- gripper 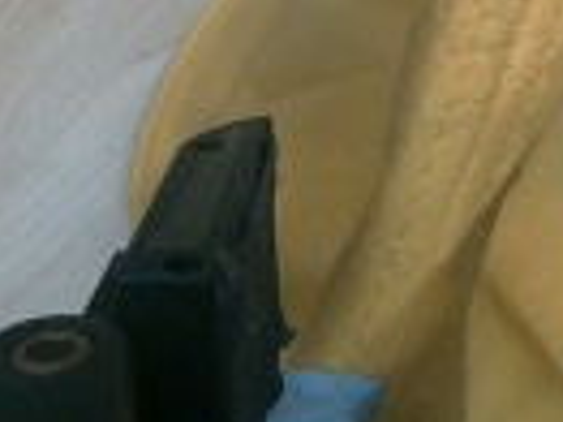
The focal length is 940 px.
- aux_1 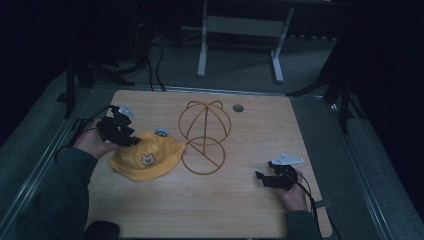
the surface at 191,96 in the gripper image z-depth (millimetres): 252
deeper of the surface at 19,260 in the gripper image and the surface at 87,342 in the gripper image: surface at 19,260 in the gripper image
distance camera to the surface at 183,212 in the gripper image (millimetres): 89
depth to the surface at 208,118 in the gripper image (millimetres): 249
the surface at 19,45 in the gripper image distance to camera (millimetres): 267
